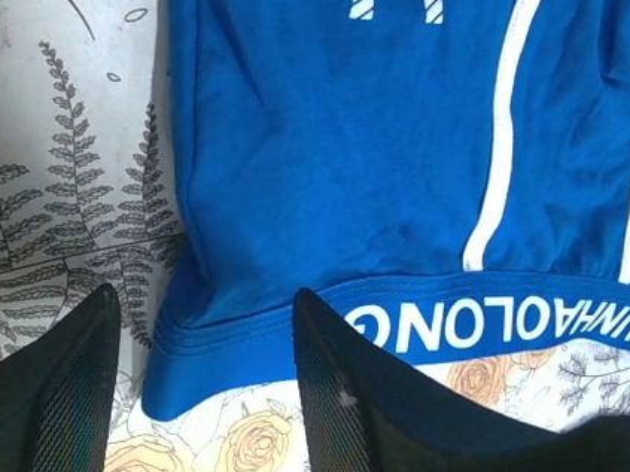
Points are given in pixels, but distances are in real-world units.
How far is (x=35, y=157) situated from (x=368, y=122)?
3.60 inches

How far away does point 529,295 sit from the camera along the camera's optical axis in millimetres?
248

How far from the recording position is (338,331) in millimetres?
117

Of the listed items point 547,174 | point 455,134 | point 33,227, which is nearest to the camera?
point 33,227

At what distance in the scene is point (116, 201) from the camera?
0.146m

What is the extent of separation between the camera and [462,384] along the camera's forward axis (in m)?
0.256

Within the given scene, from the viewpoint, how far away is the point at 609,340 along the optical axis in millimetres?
305

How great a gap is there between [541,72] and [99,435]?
0.623 feet

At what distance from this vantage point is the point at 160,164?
0.151 meters

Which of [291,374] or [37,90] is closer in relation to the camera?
[37,90]

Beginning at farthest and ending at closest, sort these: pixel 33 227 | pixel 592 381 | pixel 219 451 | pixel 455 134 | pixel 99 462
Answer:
pixel 592 381, pixel 455 134, pixel 219 451, pixel 33 227, pixel 99 462

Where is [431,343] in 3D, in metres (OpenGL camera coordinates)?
(0.037, -0.035, -0.218)

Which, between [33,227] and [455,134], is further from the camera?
[455,134]

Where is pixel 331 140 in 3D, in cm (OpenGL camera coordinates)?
(0.4, 2.6, -17.3)

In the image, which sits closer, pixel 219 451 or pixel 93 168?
pixel 93 168

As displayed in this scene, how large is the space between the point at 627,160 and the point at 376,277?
143 mm

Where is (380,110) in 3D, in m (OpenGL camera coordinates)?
(0.018, 0.035, -0.184)

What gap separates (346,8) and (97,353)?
0.108 m

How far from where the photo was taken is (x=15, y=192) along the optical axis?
0.130m

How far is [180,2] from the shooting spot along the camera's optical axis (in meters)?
0.140

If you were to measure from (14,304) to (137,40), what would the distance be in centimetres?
6.6

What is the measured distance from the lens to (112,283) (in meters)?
0.151
